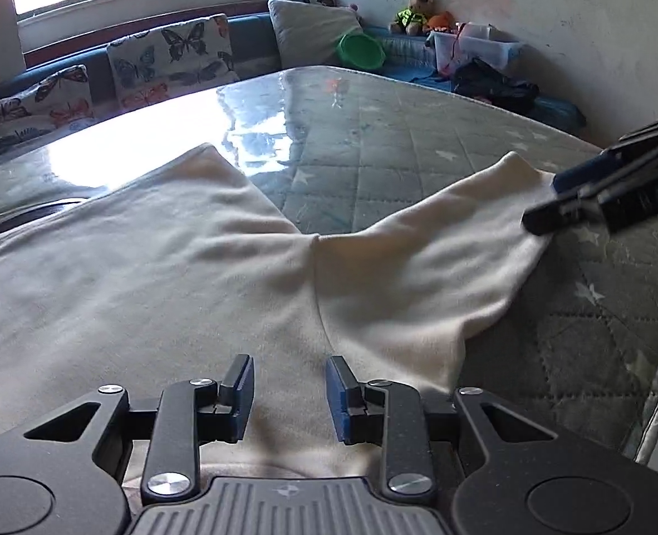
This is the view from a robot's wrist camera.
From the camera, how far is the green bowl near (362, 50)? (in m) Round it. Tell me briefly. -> 1.99 m or so.
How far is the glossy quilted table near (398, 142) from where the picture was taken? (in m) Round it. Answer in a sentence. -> It's roughly 0.39 m from the lens.
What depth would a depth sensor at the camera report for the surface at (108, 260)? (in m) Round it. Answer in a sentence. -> It's about 0.24 m away.
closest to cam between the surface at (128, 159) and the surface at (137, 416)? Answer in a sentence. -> The nearer one is the surface at (137, 416).
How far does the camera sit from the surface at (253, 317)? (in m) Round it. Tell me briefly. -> Somewhere near 0.19 m.
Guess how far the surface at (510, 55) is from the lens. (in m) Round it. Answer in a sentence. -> I'd say 1.64 m.
